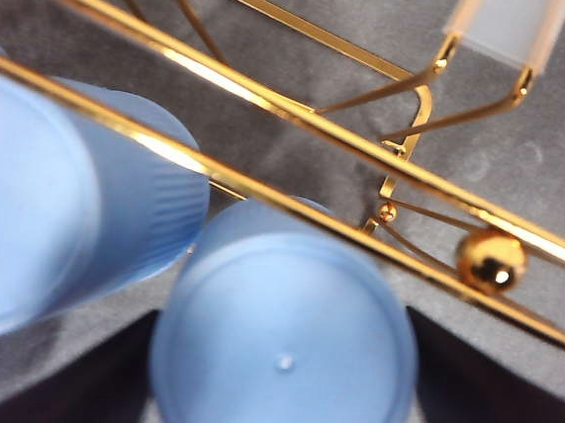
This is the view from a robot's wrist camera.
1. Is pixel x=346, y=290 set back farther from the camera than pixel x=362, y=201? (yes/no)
no
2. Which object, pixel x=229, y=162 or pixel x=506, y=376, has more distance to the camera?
pixel x=229, y=162
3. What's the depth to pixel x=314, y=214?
10.2 centimetres
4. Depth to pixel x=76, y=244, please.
8.9 centimetres
